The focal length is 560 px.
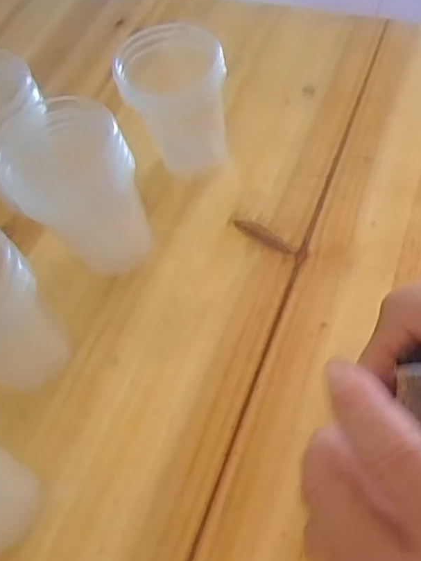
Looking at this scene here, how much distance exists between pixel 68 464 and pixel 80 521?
0.030 metres

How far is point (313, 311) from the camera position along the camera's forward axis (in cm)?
32.0

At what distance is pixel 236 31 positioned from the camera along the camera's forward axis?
461mm

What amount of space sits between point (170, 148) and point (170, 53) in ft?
0.188

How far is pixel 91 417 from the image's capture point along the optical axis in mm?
317

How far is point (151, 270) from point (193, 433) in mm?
110

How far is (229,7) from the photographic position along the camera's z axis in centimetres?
47.9

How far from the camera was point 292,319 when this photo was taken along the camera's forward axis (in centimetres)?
32.0

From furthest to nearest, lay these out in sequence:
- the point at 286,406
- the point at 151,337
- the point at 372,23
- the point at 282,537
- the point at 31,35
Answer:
the point at 31,35, the point at 372,23, the point at 151,337, the point at 286,406, the point at 282,537

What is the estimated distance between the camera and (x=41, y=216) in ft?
1.003

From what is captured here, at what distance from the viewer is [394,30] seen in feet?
1.413

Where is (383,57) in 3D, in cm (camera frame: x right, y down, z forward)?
(13.6, -17.3, 42.0)

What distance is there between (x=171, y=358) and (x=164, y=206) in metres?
0.112

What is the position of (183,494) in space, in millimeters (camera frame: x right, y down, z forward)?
(-12, 109, 286)

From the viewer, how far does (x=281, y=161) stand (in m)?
0.389

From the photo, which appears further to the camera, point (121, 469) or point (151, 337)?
point (151, 337)

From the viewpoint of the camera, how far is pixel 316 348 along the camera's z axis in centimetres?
30.7

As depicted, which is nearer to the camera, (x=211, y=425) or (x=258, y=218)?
(x=211, y=425)

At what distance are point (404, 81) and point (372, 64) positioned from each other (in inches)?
1.19

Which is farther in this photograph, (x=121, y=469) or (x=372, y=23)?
(x=372, y=23)

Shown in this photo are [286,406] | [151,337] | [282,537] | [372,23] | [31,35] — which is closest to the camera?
[282,537]

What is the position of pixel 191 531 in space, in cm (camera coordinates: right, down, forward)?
(-0.8, 12.4, 27.6)

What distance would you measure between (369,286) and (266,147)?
13.7 centimetres
